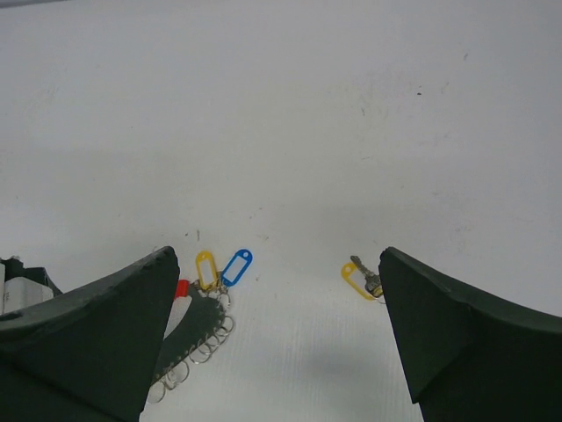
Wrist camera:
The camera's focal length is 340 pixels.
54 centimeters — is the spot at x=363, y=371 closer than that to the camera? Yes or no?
Yes
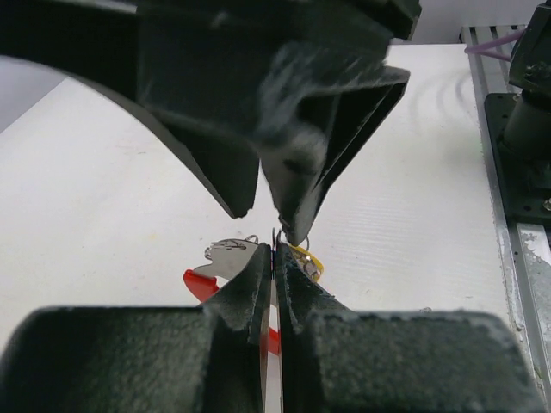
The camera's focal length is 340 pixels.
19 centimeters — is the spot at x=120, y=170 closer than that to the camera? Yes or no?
No
